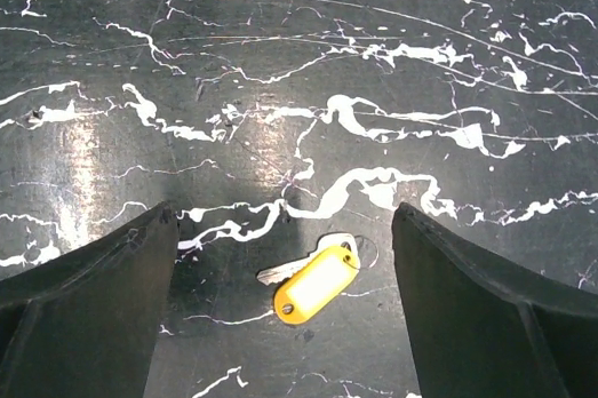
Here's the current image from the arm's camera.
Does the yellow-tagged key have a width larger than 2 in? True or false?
False
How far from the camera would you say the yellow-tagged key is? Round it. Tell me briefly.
About 9 in.
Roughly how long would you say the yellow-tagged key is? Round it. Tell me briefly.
Approximately 2 in.
